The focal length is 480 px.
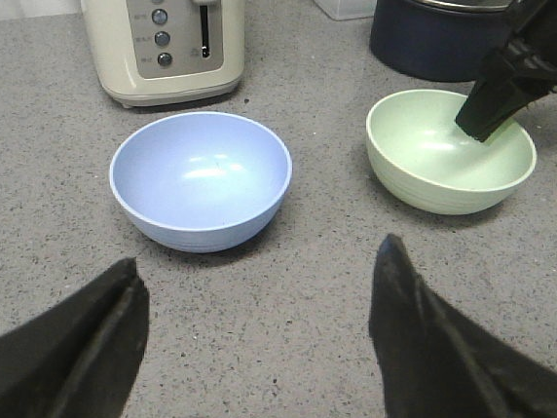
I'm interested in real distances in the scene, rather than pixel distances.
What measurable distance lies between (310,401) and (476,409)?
0.768 feet

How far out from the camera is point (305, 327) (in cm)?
32.6

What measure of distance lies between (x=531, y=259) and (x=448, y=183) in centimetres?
9.0

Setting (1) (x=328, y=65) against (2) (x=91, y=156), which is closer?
(2) (x=91, y=156)

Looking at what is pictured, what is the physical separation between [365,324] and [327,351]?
0.034 m

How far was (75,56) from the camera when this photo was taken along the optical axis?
1.849ft

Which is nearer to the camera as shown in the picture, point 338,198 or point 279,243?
point 279,243

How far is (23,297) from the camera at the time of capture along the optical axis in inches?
13.08

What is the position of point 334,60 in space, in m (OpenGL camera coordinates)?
(0.069, 0.182, -0.582)

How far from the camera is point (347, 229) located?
0.390 metres

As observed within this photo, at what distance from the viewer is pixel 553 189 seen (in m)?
0.434

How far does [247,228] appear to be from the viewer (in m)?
0.326

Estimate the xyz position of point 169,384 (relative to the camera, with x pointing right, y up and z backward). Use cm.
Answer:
(-6.6, -10.6, -29.6)

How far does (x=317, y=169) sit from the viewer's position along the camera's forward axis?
0.440 metres

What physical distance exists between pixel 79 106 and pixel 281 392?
35.9 centimetres

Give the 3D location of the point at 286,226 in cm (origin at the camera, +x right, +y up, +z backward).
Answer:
(0.7, -1.4, -39.0)

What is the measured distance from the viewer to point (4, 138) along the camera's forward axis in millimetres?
450

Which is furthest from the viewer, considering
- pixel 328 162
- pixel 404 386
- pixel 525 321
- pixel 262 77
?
pixel 262 77

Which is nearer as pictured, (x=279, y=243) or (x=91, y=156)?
(x=279, y=243)

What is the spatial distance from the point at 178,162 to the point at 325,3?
1.296 ft

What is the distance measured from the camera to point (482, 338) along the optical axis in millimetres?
81

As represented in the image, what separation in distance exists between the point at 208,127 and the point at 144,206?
0.285 feet

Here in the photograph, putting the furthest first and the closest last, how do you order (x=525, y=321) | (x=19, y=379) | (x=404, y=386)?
1. (x=525, y=321)
2. (x=404, y=386)
3. (x=19, y=379)
